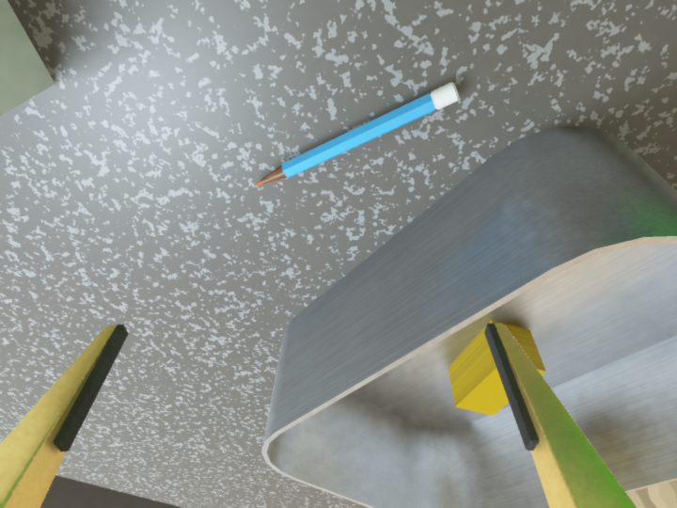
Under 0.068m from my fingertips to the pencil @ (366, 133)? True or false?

False

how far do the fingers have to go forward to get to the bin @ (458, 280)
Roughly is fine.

About 5cm

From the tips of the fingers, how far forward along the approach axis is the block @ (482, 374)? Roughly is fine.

About 9cm

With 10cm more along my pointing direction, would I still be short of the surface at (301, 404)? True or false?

False

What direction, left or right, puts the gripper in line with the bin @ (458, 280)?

Right

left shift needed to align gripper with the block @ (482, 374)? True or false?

False

